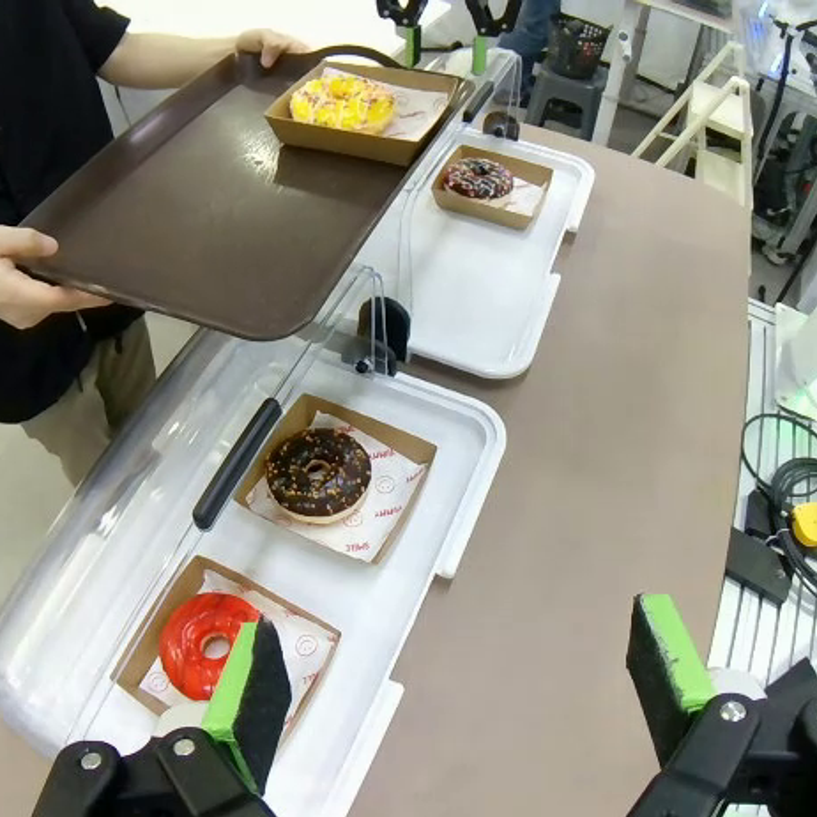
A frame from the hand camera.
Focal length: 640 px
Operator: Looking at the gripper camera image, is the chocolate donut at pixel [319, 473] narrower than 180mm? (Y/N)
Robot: Y.
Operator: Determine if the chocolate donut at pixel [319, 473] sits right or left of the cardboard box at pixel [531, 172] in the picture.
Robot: left
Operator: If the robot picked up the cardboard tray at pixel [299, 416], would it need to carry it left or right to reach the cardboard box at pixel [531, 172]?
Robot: right
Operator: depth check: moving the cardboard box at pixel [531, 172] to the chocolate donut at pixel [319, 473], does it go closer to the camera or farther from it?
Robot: closer
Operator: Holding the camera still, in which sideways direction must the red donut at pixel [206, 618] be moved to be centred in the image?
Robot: right
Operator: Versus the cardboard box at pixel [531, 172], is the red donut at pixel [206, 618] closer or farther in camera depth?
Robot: closer
